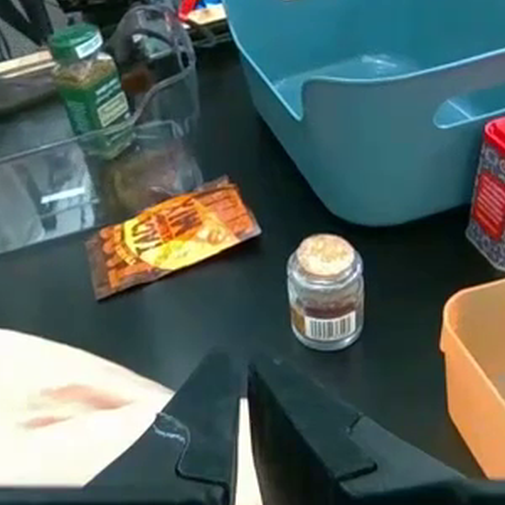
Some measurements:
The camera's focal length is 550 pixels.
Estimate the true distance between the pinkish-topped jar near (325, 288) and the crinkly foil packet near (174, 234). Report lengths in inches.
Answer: 5.8 in
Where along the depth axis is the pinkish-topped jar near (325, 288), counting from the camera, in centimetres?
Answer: 28.1 cm
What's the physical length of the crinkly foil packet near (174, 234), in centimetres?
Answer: 12.2 cm
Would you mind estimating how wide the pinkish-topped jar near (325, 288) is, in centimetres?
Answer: 4.0 cm
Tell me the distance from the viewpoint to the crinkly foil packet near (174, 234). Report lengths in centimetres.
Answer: 39.6 cm
